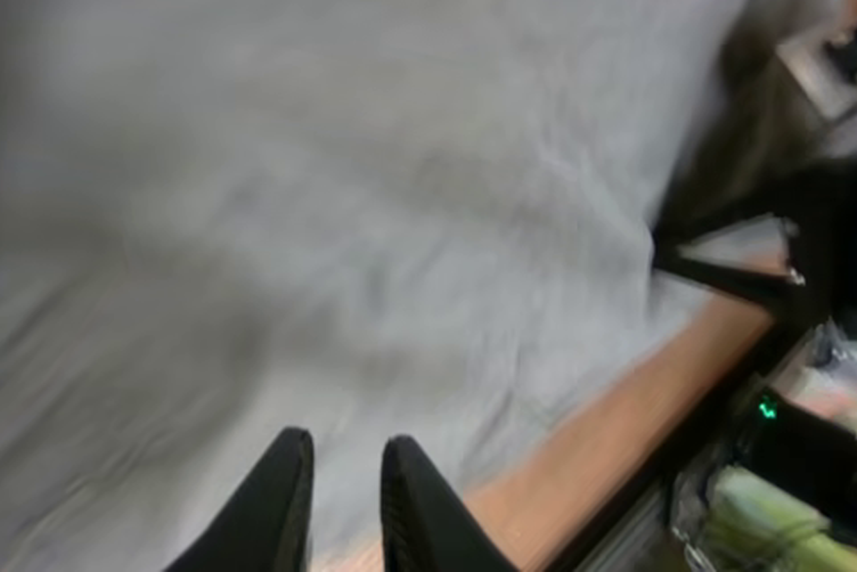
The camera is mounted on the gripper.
In its own frame, the gripper should go toward the grey cloth located at (225,180) by 3.2 centimetres left and 2.2 centimetres up.
From the look of it, the grey cloth located at (225,180) is 15.2 centimetres from the camera.
